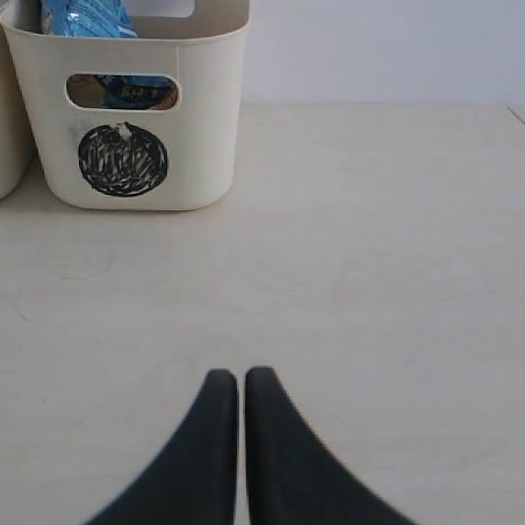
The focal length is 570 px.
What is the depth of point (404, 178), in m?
0.530
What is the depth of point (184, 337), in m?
0.356
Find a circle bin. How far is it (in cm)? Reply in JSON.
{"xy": [108, 159], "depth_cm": 43.5}
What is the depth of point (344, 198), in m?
0.499
